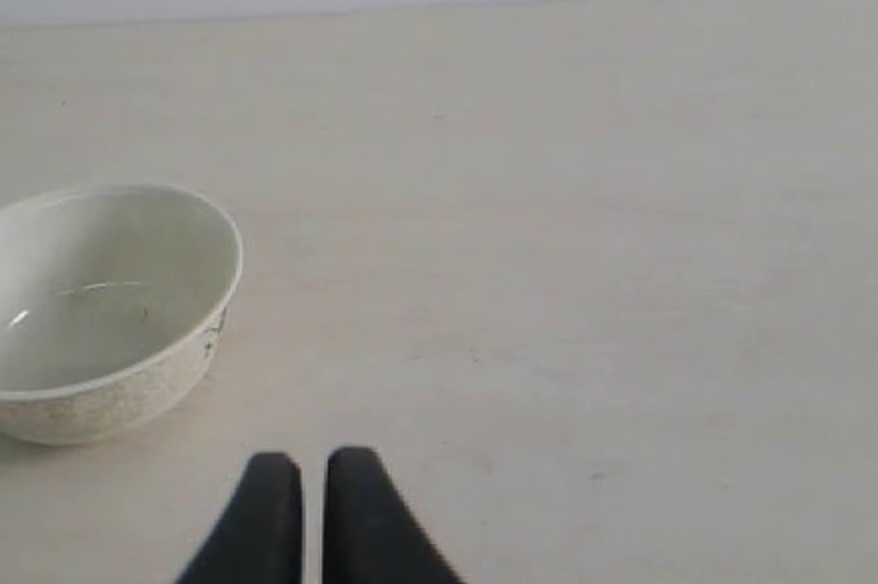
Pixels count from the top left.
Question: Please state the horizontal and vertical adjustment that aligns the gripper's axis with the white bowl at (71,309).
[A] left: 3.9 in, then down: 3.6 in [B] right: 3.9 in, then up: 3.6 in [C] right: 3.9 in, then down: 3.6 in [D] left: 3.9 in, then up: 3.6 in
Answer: A

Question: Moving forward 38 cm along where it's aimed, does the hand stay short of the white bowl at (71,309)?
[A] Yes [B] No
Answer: B

